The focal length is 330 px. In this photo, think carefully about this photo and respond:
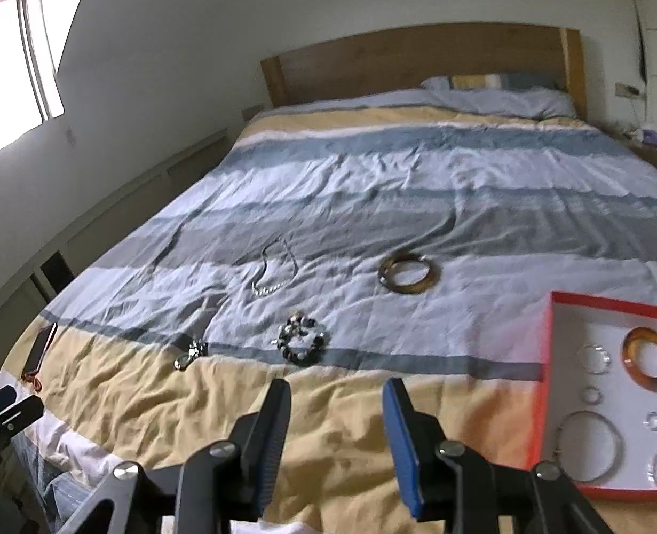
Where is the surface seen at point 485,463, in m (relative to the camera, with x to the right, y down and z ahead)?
(0.039, 0.047, 0.063)

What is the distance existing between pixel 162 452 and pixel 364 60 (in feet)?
6.28

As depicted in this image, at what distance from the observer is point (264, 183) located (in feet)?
3.11

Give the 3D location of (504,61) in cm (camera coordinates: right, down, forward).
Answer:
(90.3, -111.9, 130.2)

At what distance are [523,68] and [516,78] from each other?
0.12m

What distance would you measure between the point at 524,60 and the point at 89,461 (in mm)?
2134

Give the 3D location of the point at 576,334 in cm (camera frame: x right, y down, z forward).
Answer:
(26.9, 6.5, 27.6)

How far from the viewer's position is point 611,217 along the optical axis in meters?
0.43

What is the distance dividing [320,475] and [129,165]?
177.4 cm

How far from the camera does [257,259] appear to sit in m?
0.56

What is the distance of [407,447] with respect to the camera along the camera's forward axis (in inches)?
2.98

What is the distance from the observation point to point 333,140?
1237 mm

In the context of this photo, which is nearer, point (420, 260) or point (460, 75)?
point (420, 260)

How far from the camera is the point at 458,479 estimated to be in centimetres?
6.0

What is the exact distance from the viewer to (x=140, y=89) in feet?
4.69

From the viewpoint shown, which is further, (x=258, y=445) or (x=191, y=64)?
(x=191, y=64)

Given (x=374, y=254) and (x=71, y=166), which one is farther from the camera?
(x=71, y=166)

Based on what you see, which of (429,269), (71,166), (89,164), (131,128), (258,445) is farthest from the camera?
(131,128)

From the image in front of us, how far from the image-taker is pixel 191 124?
6.054 ft

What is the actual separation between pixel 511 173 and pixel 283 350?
63.9 centimetres

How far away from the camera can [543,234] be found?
1.419 ft

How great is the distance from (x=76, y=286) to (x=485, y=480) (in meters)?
0.98

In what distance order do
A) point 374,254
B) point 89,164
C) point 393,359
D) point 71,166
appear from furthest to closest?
point 89,164 → point 71,166 → point 374,254 → point 393,359
